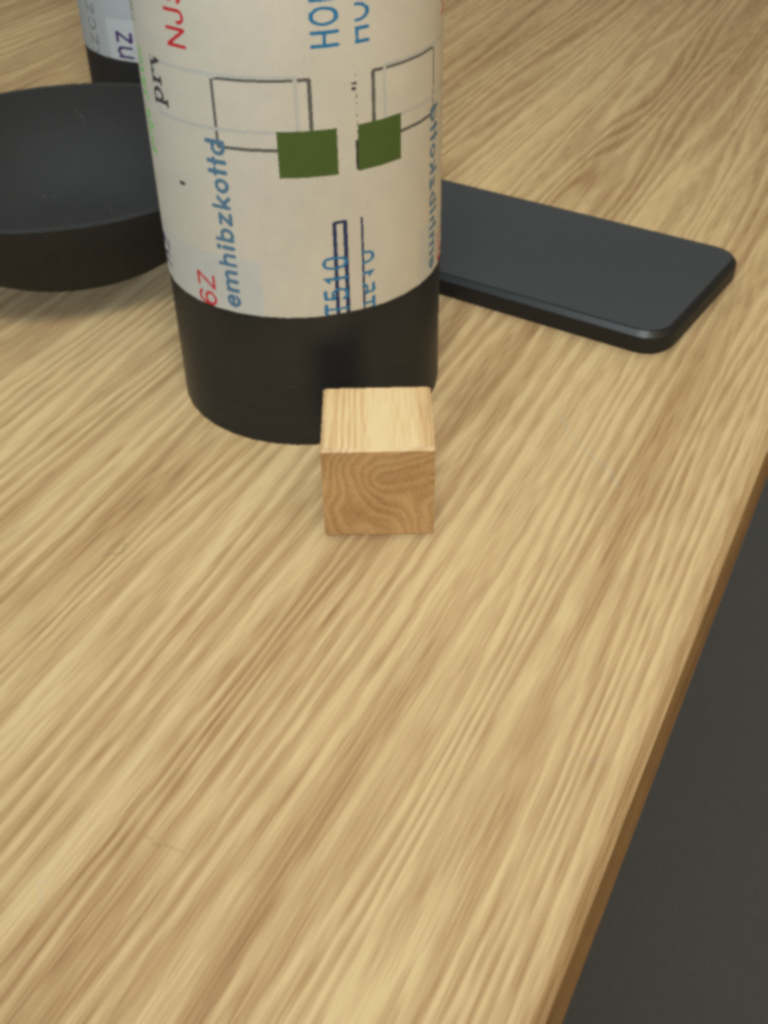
Roughly how far is the block located at (x=378, y=461) from the phone located at (x=575, y=269) in the actual scene, in centimeters? Around 14 cm.
Roughly how far is the surface at (x=163, y=126) from the surface at (x=452, y=269) in the actual scene, in centimeters? Around 13 cm.
Roughly how far is the surface at (x=374, y=482) from the surface at (x=608, y=485) in the actual scene, in centimeters? Around 7 cm.
Roughly how far is the surface at (x=163, y=326) from the surface at (x=512, y=191) in the actual scene, in centimeters? Around 16 cm.
Is the phone located at (x=575, y=269) less than 59 cm out from the lens? Yes or no? Yes.
How far away does the surface at (x=452, y=269) sit from the point where this was shot, in centimeters? Around 38 cm.
please estimate depth for the block located at (x=378, y=461)
(in centimeters) Around 27 cm.
